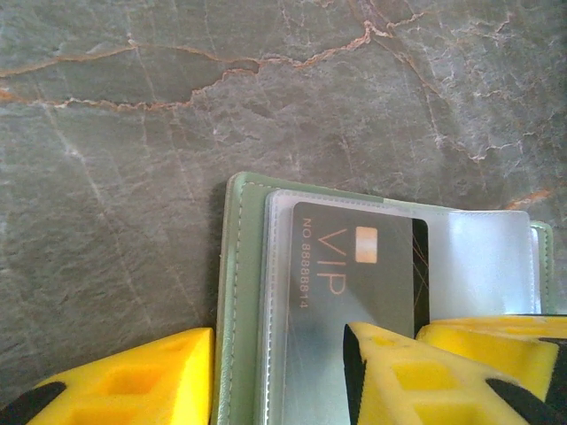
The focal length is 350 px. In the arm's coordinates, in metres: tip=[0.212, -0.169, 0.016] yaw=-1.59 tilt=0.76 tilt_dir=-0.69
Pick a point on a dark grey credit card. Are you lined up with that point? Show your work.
Dark grey credit card: pixel (363, 266)
Where the gripper would land if lowered straight down: (283, 342)
Error right in the picture ≈ 0.027 m
Error up in the picture ≈ 0.019 m
Picture right, in the arm's axes = (cos(yaw), sin(yaw)) = (cos(-1.59), sin(-1.59)) = (-0.019, -1.000)
Picture up, in the arm's axes = (-sin(yaw), cos(yaw)) = (1.000, -0.019)
Move = error right × picture right + error up × picture up = 0.027 × (-0.019, -1.000) + 0.019 × (1.000, -0.019) = (0.018, -0.027) m
New position = tip + move = (0.212, -0.169) + (0.018, -0.027) = (0.230, -0.196) m
Length of the move = √(0.018² + (-0.027)²) = 0.032 m
Lined up (within 0.02 m)? 0.032 ≥ 0.02, so no
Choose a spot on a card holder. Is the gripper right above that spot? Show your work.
Card holder: pixel (237, 266)
Where the gripper would land if lowered straight down: (283, 342)
Error right in the picture ≈ -0.012 m
Error up in the picture ≈ 0.020 m
Picture right, in the arm's axes = (cos(yaw), sin(yaw)) = (cos(-1.59), sin(-1.59)) = (-0.019, -1.000)
Picture up, in the arm's axes = (-sin(yaw), cos(yaw)) = (1.000, -0.019)
Move = error right × picture right + error up × picture up = -0.012 × (-0.019, -1.000) + 0.020 × (1.000, -0.019) = (0.020, 0.012) m
New position = tip + move = (0.212, -0.169) + (0.020, 0.012) = (0.232, -0.157) m
Length of the move = √(0.020² + 0.012²) = 0.023 m
Lined up (within 0.02 m)? 0.023 ≥ 0.02, so no
